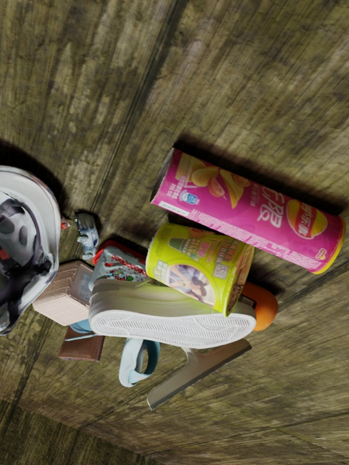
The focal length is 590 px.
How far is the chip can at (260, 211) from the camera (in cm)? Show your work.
Edge pixels: (158, 174), (340, 249)
Real size across the view ≈ 22.4 cm
Size in the image = √((340 - 158)² + (249 - 174)²) = 197 px
Distance = focal length · real size / size in the image = 590 · 22.4 / 197 = 67.1 cm
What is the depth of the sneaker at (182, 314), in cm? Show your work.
Edge pixels: (89, 301), (255, 326)
Real size across the view ≈ 24.5 cm
Size in the image = √((255 - 89)² + (326 - 301)²) = 168 px
Distance = focal length · real size / size in the image = 590 · 24.5 / 168 = 86.0 cm
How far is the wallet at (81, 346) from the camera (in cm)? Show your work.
Edge pixels: (62, 341), (101, 352)
Real size across the view ≈ 8.8 cm
Size in the image = √((101 - 62)² + (352 - 341)²) = 41 px
Distance = focal length · real size / size in the image = 590 · 8.8 / 41 = 126.6 cm
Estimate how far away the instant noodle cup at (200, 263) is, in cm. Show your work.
Edge pixels: (150, 242), (245, 283)
Real size across the view ≈ 13.9 cm
Size in the image = √((245 - 150)² + (283 - 242)²) = 103 px
Distance = focal length · real size / size in the image = 590 · 13.9 / 103 = 79.6 cm
